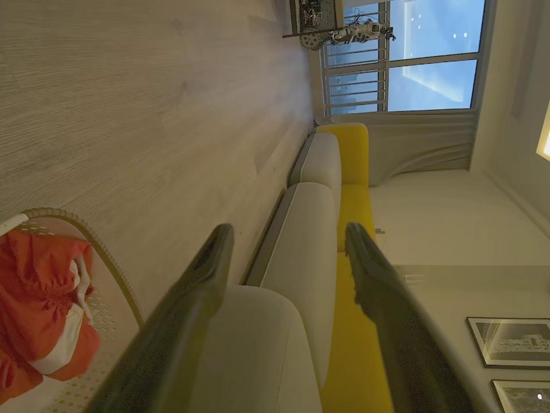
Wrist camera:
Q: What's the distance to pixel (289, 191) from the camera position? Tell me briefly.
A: The camera is separated from pixel (289, 191) by 183.1 centimeters.
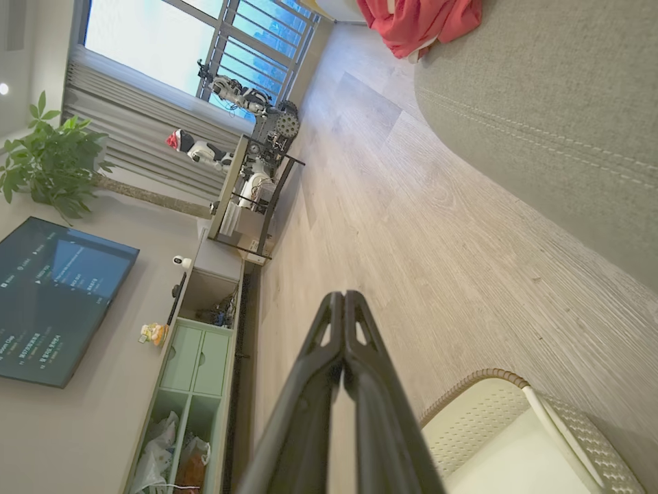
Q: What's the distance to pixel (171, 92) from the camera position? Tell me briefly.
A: The camera is separated from pixel (171, 92) by 347.0 centimeters.
